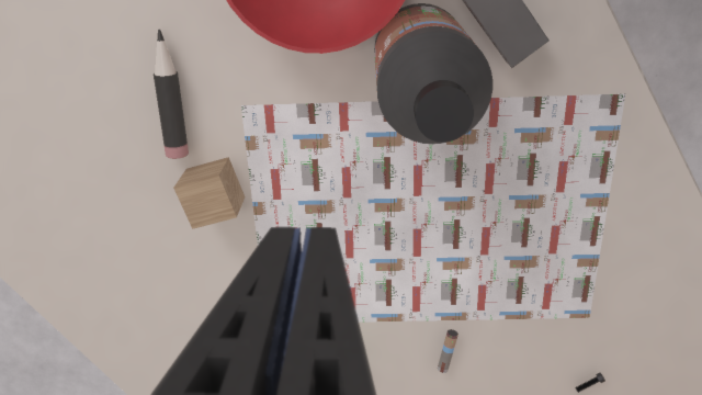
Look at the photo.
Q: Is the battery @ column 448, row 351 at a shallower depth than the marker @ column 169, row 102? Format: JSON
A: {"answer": false}
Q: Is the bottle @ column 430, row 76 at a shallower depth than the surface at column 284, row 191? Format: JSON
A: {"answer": true}
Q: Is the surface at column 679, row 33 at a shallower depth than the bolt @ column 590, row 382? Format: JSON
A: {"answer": false}
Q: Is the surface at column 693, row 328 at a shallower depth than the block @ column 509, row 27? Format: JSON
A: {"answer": false}
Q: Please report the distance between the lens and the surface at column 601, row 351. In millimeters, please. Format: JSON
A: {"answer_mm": 574}
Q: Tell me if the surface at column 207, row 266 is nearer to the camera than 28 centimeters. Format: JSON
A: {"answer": false}
